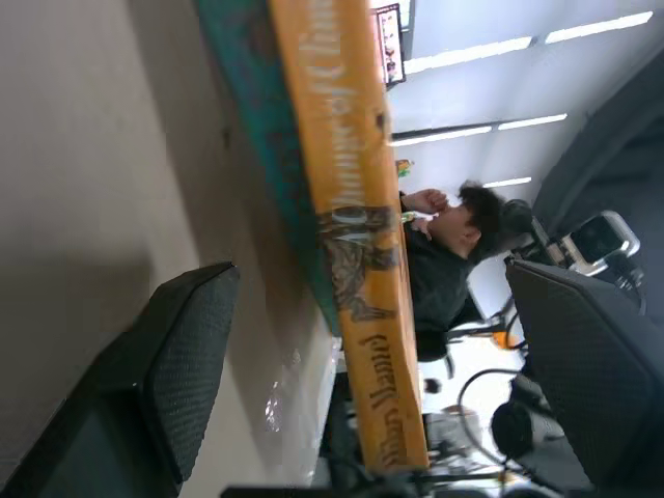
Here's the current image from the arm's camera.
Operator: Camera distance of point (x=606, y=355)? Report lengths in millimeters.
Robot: The depth is 67 mm.
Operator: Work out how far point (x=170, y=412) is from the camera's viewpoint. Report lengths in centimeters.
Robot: 6.5 cm or so.
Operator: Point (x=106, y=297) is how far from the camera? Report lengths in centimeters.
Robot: Approximately 7.9 cm.
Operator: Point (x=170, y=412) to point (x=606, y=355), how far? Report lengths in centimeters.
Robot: I get 7.2 cm.
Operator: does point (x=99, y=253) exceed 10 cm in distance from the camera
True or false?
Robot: false
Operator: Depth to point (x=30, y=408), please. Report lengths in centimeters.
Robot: The camera is 6.1 cm from point (x=30, y=408).
